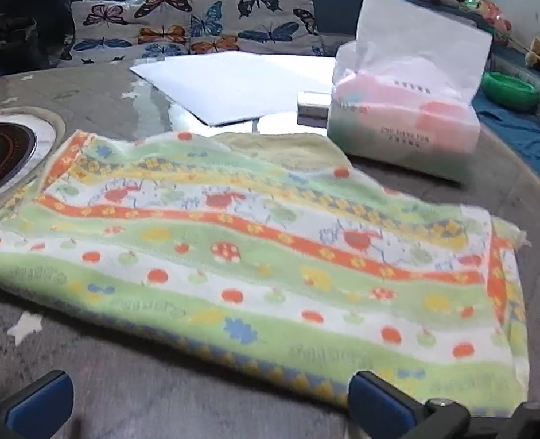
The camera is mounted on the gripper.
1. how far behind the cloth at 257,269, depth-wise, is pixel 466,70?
12.7 centimetres
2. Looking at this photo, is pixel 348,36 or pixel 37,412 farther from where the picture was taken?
pixel 348,36
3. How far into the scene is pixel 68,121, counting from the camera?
40.3 centimetres
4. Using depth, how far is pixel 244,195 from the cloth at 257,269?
5.6 centimetres
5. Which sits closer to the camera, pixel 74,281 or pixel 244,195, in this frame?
pixel 74,281
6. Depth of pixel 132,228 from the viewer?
21.8 centimetres
